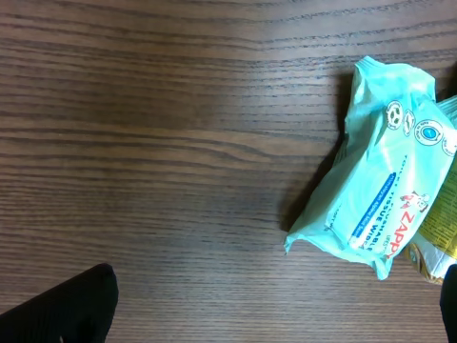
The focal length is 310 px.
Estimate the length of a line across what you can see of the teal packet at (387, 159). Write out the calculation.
Real size ≈ 11.5 cm
Edge pixels: (348, 259), (423, 71)
Size in pixels = √((423 - 348)² + (259 - 71)²) = 202 px
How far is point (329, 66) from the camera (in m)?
0.179
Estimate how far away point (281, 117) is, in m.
0.185
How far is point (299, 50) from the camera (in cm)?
17.5
